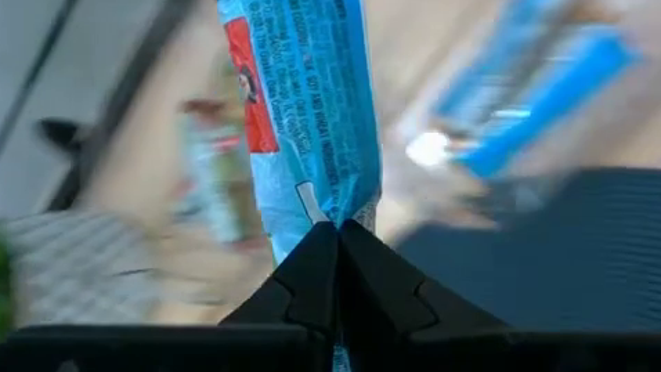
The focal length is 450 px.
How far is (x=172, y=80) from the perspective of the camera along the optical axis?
1.370 feet

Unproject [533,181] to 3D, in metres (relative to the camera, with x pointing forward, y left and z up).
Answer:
(0.302, -0.132, 0.003)

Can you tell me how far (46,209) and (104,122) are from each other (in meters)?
0.124

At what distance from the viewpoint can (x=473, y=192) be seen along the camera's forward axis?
12.44 inches

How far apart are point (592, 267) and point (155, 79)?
0.394 meters

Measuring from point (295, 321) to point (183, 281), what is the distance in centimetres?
38.3

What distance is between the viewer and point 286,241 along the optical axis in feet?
0.353

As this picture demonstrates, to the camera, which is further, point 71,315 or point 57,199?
point 57,199

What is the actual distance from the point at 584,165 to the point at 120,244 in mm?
371

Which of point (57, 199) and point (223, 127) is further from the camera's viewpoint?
point (57, 199)

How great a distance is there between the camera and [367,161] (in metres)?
0.107

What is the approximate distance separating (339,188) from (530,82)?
0.245 metres

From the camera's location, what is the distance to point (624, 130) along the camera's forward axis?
11.09 inches

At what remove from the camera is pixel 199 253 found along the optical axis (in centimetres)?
40.5

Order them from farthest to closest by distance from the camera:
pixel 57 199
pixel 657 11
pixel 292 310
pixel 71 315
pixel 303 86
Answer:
1. pixel 57 199
2. pixel 71 315
3. pixel 657 11
4. pixel 303 86
5. pixel 292 310

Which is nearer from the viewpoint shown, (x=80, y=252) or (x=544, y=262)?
(x=544, y=262)

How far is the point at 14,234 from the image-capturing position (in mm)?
330

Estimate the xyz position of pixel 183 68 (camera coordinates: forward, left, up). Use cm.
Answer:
(41.2, 14.1, 11.2)

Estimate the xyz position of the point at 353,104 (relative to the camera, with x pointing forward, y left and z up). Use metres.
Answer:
(0.105, -0.005, 0.019)

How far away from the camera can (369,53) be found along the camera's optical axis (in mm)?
349

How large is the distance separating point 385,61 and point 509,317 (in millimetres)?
201

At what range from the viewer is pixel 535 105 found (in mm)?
300

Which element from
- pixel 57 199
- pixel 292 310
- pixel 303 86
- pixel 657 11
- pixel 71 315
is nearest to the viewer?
pixel 292 310
